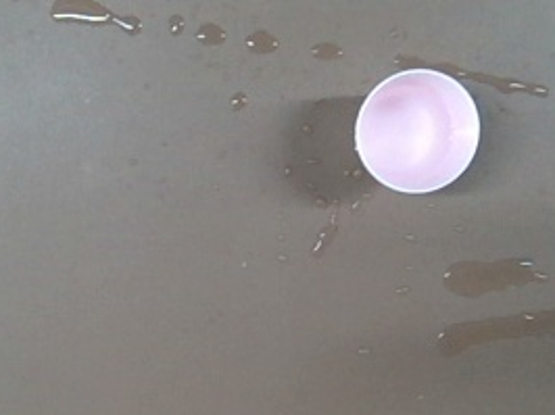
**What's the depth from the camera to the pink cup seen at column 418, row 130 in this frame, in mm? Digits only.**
592

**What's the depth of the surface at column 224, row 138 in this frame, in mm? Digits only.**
600

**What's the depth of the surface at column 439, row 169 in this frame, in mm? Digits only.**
571

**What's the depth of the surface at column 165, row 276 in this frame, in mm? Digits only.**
606

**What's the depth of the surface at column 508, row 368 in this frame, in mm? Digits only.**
620

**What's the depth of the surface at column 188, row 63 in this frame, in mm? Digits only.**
595

